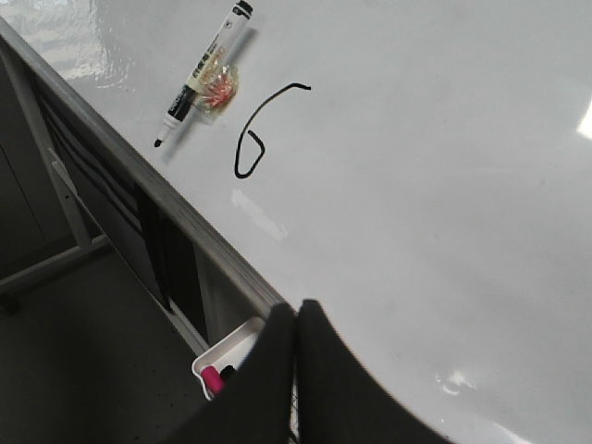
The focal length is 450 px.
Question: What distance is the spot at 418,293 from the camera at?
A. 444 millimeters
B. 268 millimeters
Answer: B. 268 millimeters

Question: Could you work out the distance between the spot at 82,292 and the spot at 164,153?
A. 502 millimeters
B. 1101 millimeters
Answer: B. 1101 millimeters

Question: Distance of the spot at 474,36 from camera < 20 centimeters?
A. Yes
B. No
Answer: B. No

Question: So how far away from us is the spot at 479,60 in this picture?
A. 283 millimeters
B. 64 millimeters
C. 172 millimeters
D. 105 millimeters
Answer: A. 283 millimeters

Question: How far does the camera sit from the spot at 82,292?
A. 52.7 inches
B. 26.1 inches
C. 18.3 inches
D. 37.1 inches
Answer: A. 52.7 inches

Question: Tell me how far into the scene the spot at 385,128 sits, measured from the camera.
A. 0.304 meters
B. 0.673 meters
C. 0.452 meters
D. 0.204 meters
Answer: A. 0.304 meters

